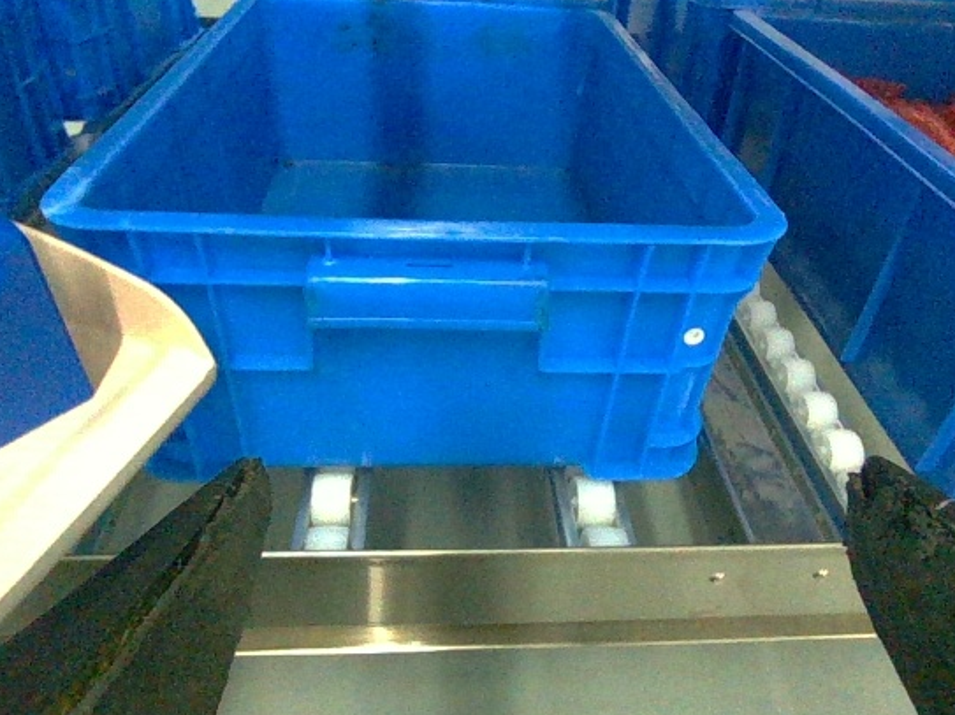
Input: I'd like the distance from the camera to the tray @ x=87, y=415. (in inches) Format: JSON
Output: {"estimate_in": 10.7}
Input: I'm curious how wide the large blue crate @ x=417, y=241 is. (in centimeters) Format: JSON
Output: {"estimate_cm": 29.8}
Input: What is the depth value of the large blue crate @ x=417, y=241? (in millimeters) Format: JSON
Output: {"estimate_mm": 286}
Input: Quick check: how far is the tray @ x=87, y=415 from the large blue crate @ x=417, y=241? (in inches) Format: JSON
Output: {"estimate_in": 5.8}
